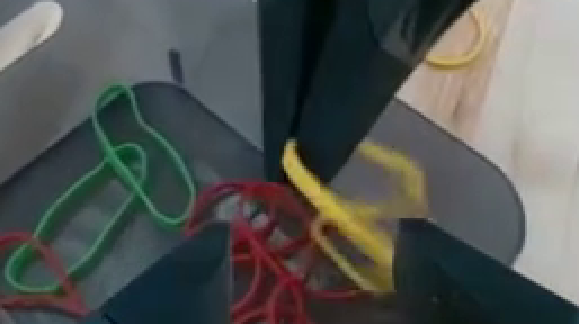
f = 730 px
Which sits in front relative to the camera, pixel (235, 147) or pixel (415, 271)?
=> pixel (415, 271)
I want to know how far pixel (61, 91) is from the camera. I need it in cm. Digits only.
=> 32.0
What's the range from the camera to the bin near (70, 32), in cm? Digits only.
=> 29.9
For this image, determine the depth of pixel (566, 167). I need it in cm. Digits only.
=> 31.1
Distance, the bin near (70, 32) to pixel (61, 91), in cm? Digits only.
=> 3.2
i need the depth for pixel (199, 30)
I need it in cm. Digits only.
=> 31.1
